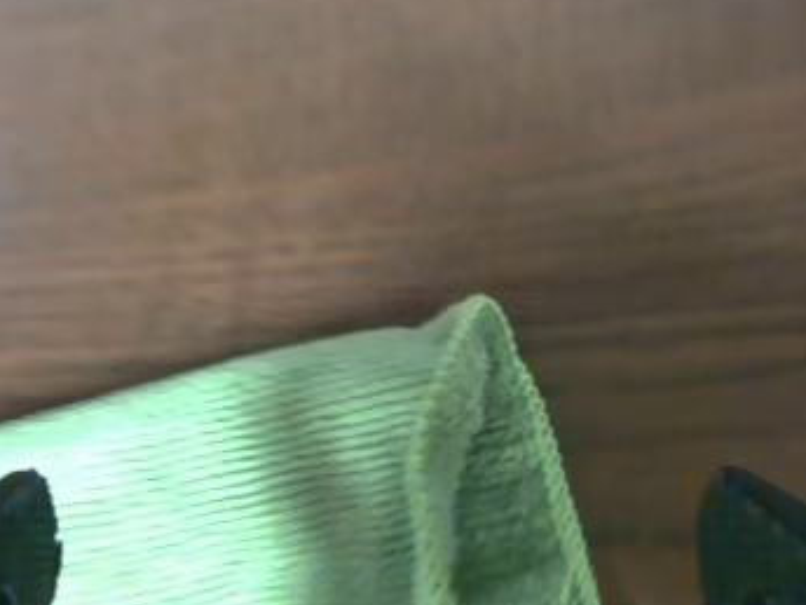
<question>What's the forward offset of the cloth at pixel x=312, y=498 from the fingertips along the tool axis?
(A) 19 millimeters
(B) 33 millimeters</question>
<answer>(B)</answer>
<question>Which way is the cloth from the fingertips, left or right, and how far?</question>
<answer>9 millimeters left</answer>
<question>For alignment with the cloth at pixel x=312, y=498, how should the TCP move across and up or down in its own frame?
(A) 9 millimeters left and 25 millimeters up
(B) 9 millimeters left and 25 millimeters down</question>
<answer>(B)</answer>
